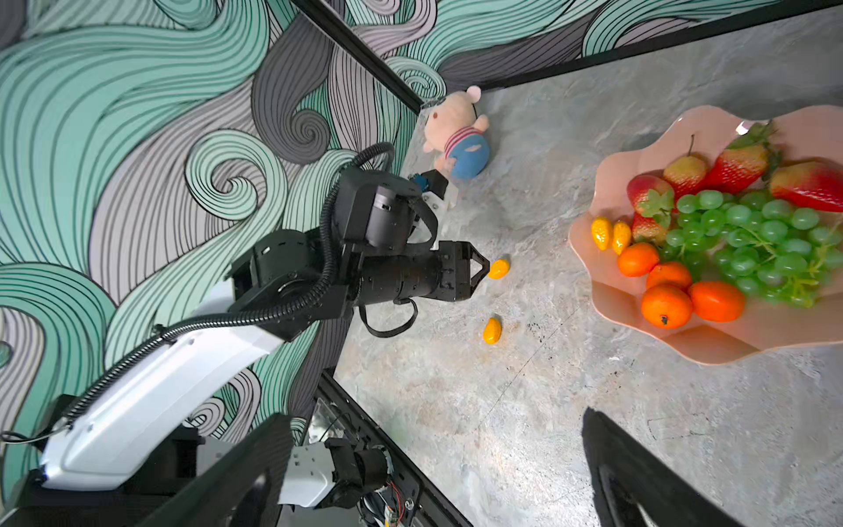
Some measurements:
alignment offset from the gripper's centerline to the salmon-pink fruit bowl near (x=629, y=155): 24.7 cm to the right, 3.0 cm up.
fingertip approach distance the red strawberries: 23.9 cm.
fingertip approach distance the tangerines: 18.0 cm.
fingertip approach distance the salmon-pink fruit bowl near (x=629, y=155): 32.0 cm.
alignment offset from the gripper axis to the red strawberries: 30.9 cm to the right, 3.7 cm up.
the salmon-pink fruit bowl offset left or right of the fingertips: 24.7 cm to the right.
